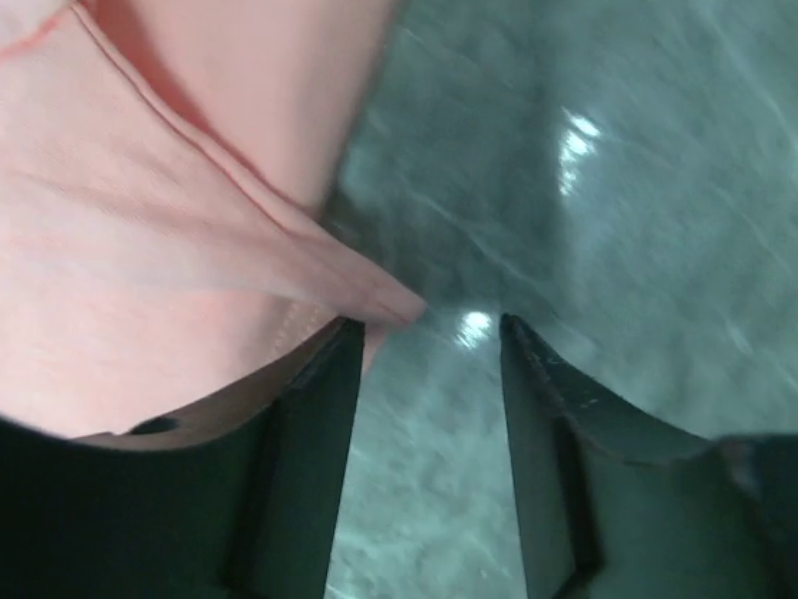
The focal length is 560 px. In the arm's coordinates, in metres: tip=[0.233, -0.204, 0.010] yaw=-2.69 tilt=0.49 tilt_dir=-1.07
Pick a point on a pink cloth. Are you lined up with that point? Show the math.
Pink cloth: pixel (160, 272)
Spot straight below the gripper: (431, 318)
Offset right in the picture ~ -0.070 m
Offset up in the picture ~ 0.015 m
Picture right, in the arm's axes = (cos(yaw), sin(yaw)) = (cos(-2.69), sin(-2.69)) = (-0.900, -0.436)
Picture up, in the arm's axes = (-sin(yaw), cos(yaw)) = (0.436, -0.900)
Move = offset right * picture right + offset up * picture up = -0.070 * (-0.900, -0.436) + 0.015 * (0.436, -0.900) = (0.070, 0.017) m
Target = tip + move = (0.233, -0.204) + (0.070, 0.017) = (0.303, -0.187) m
Distance to move = sqrt(0.070**2 + 0.017**2) = 0.072 m
Lined up (within 0.02 m)? 0.072 >= 0.02, so no
